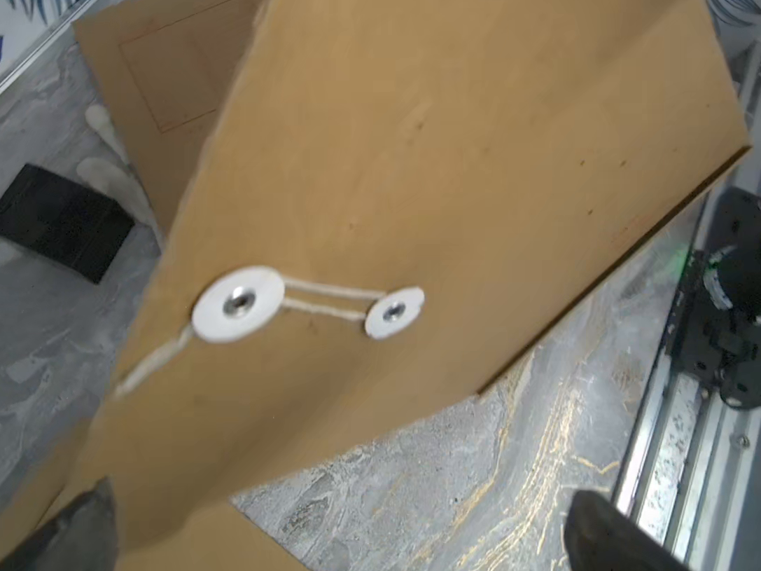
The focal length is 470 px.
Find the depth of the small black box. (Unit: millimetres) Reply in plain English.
The small black box lies at roughly 426 mm from the camera.

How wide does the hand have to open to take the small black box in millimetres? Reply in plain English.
Edge to edge, the small black box spans 68 mm.

